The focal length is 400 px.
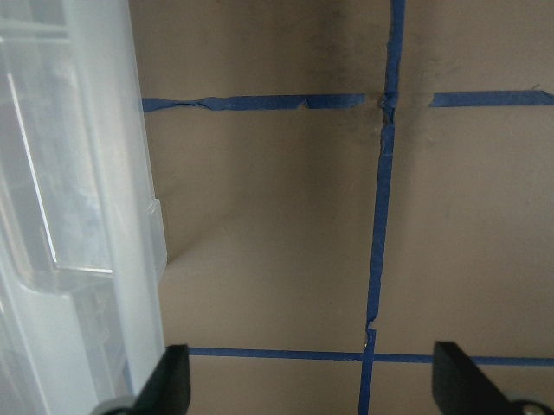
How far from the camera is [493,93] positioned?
268 millimetres

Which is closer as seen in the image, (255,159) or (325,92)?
(325,92)

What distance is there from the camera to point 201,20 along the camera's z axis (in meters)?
0.264

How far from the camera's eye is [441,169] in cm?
29.3

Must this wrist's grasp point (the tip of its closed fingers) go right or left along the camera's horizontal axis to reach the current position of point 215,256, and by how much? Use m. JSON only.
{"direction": "left", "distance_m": 0.067}

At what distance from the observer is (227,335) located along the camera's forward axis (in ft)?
1.233

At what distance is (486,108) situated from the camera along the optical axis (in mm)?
273

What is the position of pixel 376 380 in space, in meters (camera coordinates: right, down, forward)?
(0.091, 0.170, 0.386)

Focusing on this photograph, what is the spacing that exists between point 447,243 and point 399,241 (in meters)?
0.037

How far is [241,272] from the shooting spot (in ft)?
1.133

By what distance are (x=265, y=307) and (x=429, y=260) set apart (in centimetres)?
14.7

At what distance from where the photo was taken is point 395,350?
14.50 inches

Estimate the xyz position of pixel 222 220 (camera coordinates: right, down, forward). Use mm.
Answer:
(-48, 12, 325)

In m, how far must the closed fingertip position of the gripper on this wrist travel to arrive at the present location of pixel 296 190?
0.165

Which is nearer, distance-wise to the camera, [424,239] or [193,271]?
[424,239]

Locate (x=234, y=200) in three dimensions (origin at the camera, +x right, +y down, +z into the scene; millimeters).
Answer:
(-38, -4, 317)

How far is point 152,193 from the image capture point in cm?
31.6

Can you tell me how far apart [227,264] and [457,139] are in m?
0.206

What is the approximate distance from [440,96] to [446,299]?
17.2cm

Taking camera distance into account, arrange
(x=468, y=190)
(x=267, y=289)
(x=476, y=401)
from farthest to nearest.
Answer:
(x=267, y=289) → (x=468, y=190) → (x=476, y=401)

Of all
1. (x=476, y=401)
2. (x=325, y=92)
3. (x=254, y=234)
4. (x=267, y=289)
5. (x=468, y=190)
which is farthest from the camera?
(x=267, y=289)

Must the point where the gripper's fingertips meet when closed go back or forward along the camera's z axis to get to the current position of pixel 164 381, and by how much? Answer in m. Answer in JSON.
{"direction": "back", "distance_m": 0.042}

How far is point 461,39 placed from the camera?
25.6cm

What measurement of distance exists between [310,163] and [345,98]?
0.054m

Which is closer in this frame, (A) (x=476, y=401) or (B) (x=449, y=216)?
(A) (x=476, y=401)

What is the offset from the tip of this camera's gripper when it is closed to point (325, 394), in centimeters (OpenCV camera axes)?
(3.3, 13.0, 23.9)

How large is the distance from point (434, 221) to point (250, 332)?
192 mm
